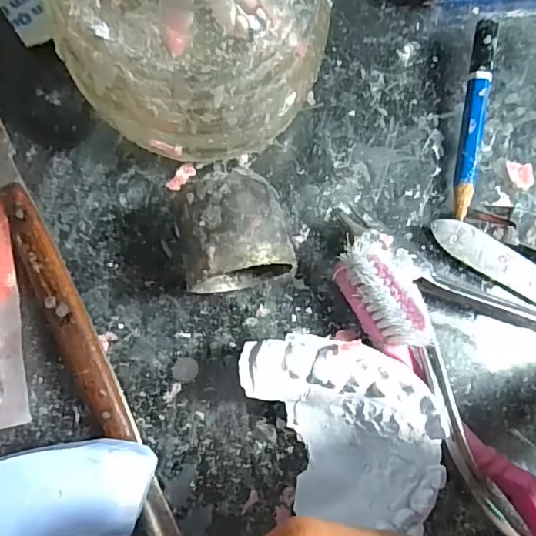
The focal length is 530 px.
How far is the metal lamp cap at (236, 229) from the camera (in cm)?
15.9
